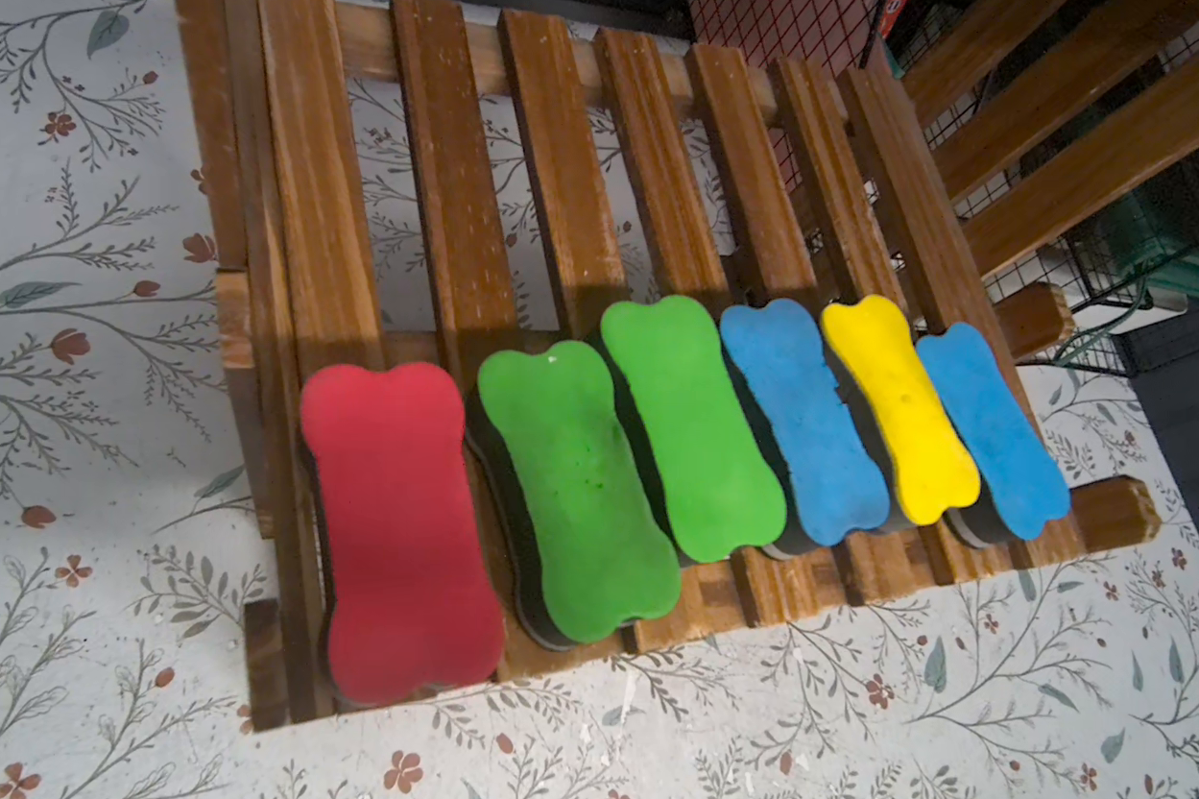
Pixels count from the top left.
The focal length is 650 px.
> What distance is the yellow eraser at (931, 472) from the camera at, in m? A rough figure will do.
about 0.20 m
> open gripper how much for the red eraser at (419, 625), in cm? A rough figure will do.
about 3 cm
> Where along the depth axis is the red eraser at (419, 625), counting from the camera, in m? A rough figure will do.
about 0.13 m
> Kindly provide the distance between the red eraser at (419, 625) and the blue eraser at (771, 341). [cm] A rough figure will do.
about 13 cm
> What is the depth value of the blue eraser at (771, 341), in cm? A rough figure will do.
about 19 cm
